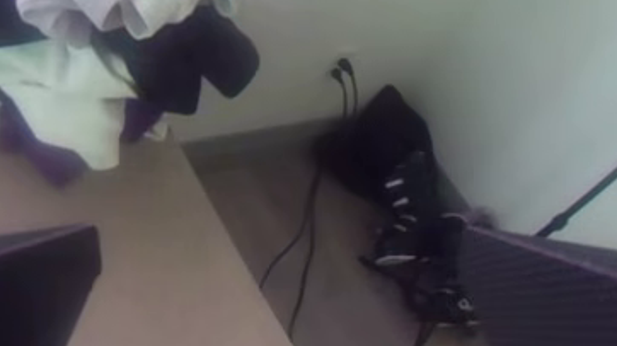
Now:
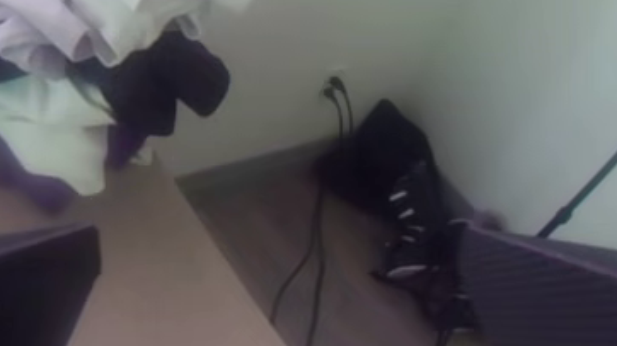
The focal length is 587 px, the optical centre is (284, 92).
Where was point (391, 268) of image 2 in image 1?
[380, 255]
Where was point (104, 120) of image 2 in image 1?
[125, 93]
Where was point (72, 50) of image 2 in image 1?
[102, 18]
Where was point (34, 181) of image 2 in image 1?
[44, 150]
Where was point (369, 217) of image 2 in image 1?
[362, 202]
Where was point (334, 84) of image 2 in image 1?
[342, 65]
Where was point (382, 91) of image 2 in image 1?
[388, 76]
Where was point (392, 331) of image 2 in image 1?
[376, 319]
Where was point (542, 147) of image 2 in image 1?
[543, 150]
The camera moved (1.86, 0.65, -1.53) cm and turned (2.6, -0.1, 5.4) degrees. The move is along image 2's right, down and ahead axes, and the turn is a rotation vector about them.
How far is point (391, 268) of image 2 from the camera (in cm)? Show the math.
In image 1: (380, 255)
Lens distortion: too large to triangulate
Depth ≈ 155.2 cm
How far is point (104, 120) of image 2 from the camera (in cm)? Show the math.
In image 1: (125, 93)
Lens distortion: too large to triangulate
Depth ≈ 31.7 cm
